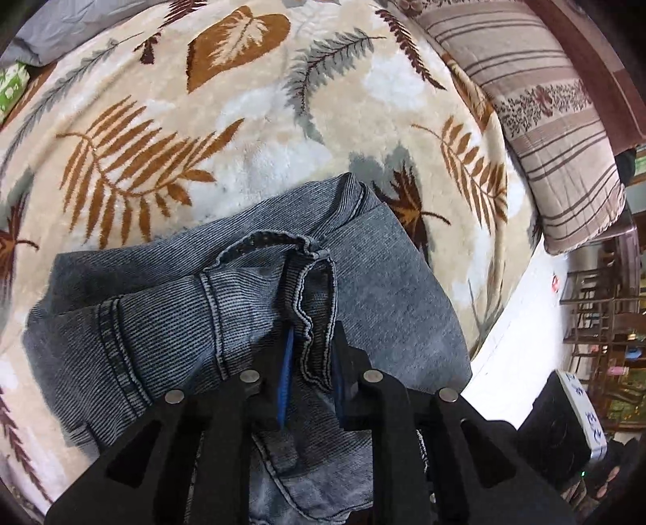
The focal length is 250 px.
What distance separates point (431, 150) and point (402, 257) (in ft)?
0.482

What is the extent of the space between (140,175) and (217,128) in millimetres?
68

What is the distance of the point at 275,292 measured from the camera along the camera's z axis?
0.114 metres

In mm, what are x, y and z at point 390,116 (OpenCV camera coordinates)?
(81, -151, 213)

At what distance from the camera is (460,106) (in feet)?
0.819

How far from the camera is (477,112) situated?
0.263 metres

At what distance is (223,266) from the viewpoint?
0.113m

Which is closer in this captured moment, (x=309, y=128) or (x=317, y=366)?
(x=317, y=366)

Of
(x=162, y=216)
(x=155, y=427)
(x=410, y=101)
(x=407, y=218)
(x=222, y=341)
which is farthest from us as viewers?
(x=410, y=101)

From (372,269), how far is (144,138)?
0.196 m

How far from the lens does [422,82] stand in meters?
0.241

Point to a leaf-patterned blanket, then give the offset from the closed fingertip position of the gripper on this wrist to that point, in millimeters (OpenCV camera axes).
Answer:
[242, 133], offset (-51, -132, 32)

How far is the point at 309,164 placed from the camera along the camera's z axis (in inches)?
6.70

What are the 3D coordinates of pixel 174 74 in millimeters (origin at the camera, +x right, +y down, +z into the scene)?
(-127, -176, 155)

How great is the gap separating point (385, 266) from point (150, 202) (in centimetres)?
16.3

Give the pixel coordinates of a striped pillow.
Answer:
(556,120)

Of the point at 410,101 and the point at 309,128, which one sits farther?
the point at 410,101

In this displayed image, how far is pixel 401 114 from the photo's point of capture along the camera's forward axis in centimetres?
21.8

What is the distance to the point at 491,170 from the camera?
24.6 cm

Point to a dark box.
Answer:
[565, 435]
